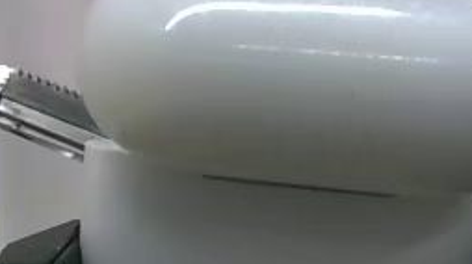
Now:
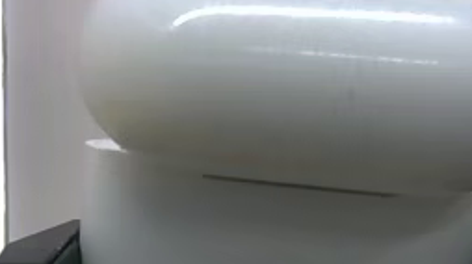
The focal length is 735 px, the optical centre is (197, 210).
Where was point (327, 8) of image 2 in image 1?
on the gripper
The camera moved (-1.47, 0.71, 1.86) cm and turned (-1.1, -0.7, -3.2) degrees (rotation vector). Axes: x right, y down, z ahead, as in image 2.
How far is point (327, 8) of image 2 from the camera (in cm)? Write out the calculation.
Match in image 1: it moves with the camera, so can't triangulate
Depth by eye ≈ 7.1 cm
